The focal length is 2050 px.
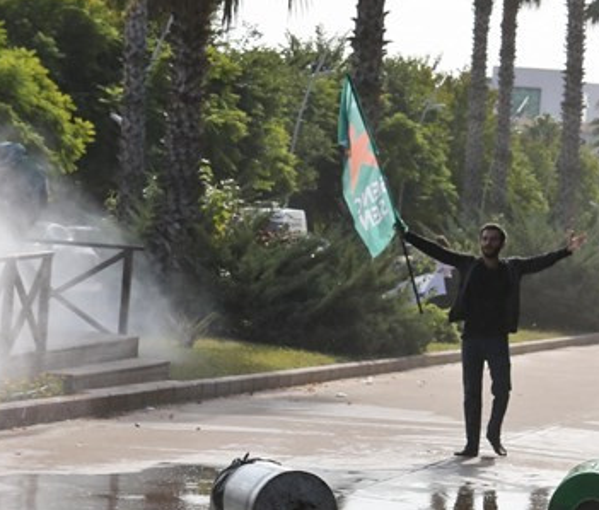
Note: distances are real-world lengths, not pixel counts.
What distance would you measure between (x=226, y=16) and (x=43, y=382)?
27.4 feet

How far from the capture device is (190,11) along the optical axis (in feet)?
79.4

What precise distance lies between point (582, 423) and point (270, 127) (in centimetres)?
4258

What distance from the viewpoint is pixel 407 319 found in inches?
1076

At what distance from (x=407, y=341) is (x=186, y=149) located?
14.1 ft

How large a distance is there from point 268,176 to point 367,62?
31880 millimetres

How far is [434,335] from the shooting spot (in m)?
30.2

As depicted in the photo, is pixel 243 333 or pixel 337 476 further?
pixel 243 333

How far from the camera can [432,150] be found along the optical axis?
249 ft

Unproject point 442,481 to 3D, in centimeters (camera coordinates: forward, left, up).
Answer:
(1331, -94, -148)

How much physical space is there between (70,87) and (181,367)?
34.3m

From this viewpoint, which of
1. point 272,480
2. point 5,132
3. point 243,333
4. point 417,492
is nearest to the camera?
point 272,480

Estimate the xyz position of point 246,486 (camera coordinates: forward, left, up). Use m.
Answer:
(9.84, 0.26, -1.12)

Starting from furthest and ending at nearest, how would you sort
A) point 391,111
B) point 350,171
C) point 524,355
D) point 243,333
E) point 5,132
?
point 391,111 → point 5,132 → point 524,355 → point 243,333 → point 350,171

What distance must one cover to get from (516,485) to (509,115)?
122 feet

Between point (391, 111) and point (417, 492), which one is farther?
point (391, 111)

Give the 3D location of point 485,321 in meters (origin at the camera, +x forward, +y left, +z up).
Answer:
(15.26, -1.39, -0.50)

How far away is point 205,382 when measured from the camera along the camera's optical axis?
1997cm

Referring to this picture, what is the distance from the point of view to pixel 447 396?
851 inches

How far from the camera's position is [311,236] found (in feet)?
88.6

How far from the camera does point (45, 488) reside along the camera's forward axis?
39.7 feet

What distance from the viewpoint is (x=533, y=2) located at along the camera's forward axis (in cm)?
4976

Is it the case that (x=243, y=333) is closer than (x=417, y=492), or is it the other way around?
(x=417, y=492)
